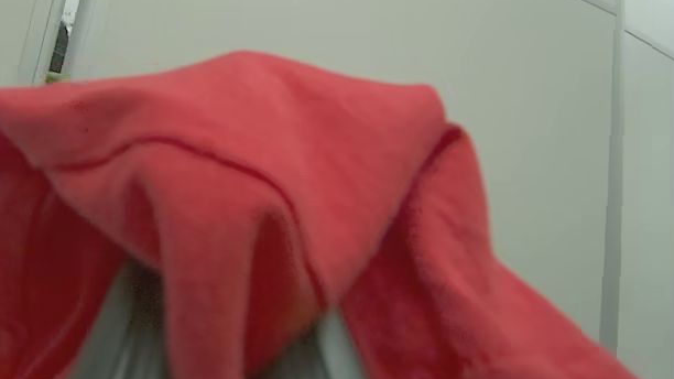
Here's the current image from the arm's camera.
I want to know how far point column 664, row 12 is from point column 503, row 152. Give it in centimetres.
53.6
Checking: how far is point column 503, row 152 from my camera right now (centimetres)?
97.5
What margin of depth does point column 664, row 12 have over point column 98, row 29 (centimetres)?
64.3
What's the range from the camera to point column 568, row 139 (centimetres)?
109.3
